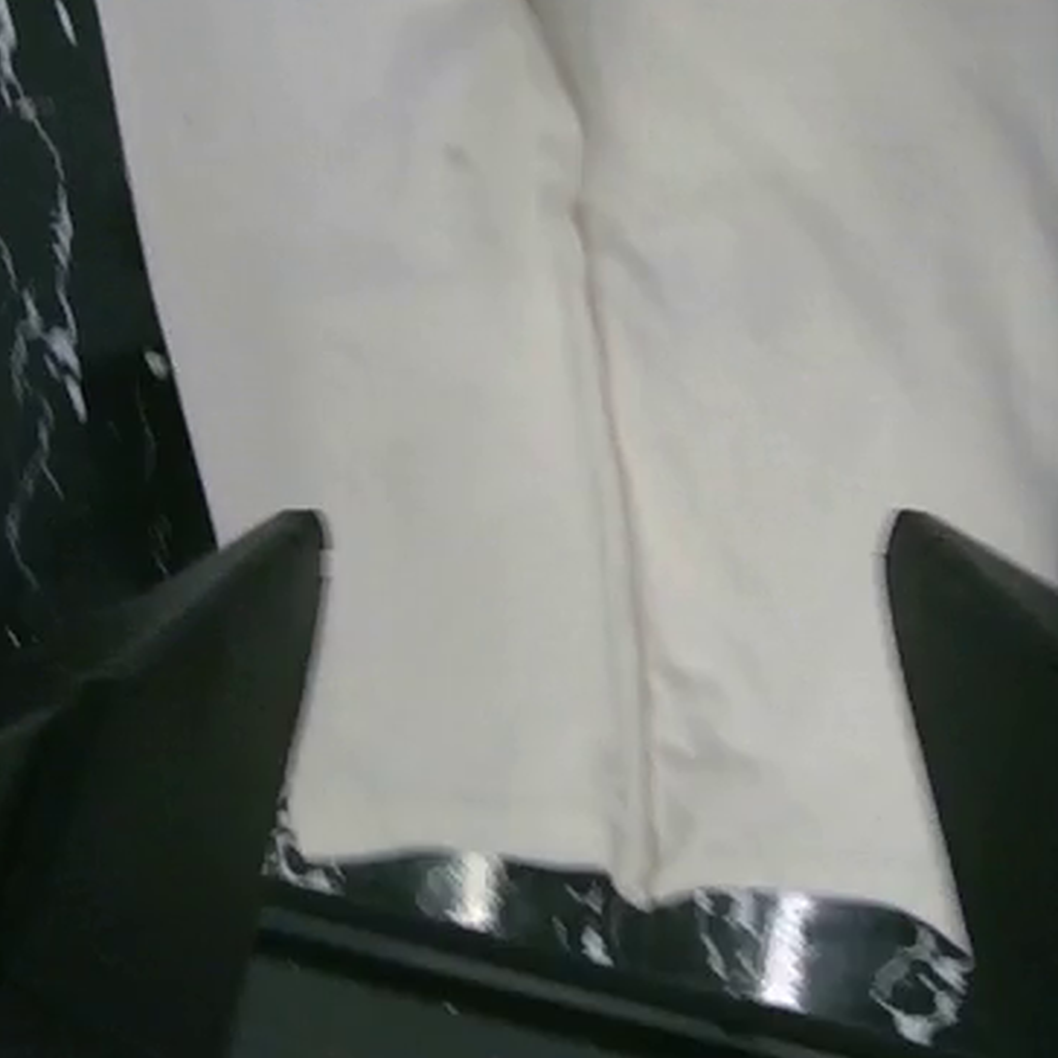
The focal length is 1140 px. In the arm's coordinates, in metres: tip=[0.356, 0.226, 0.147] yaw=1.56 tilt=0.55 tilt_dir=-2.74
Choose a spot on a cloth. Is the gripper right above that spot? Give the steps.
Cloth: at (611, 289)
Going straight down, the gripper lands at: (746, 265)
Offset right in the image ≈ -0.033 m
Offset up in the image ≈ -0.007 m
Image right, in the arm's axes = (cos(yaw), sin(yaw)) = (cos(1.56), sin(1.56)) = (0.011, 1.000)
Image up, in the arm's axes = (-sin(yaw), cos(yaw)) = (-1.000, 0.011)
Move = offset right * image right + offset up * image up = -0.033 * (0.011, 1.000) + (-0.007) * (-1.000, 0.011) = (0.007, -0.033) m
Target = tip + move = (0.356, 0.226) + (0.007, -0.033) = (0.363, 0.193) m
Distance to move = sqrt(0.007^2 + (-0.033)^2) = 0.034 m
Lined up (within 0.02 m)? 0.034 >= 0.02, so no
